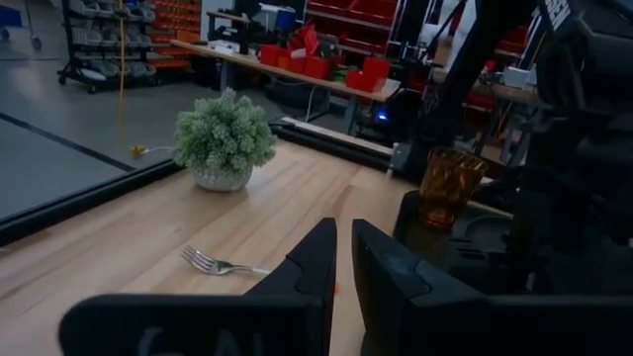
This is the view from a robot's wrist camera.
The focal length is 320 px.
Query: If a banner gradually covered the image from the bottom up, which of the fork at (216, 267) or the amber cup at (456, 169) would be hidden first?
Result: the fork
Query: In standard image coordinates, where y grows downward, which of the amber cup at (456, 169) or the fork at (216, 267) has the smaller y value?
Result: the amber cup
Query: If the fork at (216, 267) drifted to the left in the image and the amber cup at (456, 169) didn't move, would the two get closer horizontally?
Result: no
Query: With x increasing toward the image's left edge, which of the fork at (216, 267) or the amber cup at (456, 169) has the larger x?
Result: the fork
